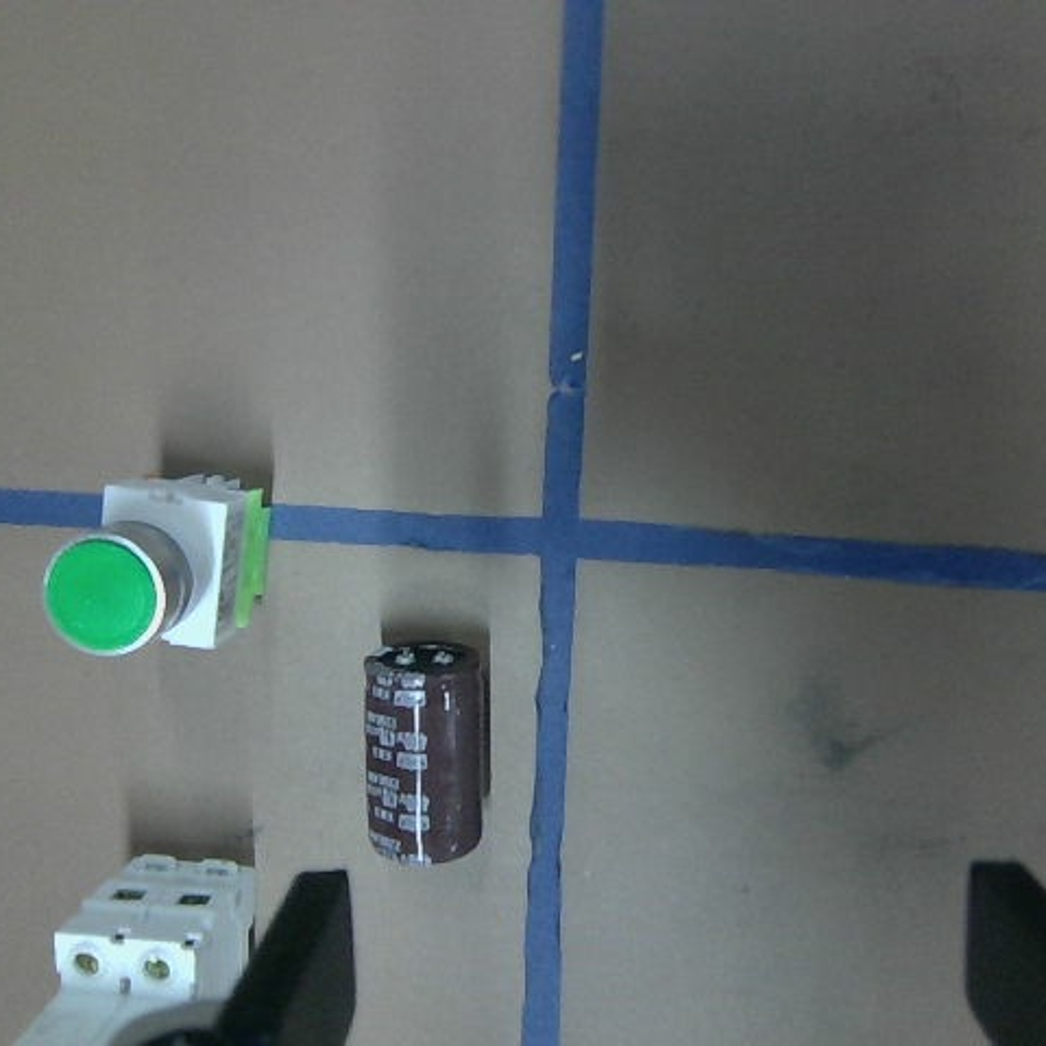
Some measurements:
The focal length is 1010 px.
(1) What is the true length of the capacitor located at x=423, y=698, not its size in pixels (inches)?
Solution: 2.2
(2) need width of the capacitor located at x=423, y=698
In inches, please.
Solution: 1.2
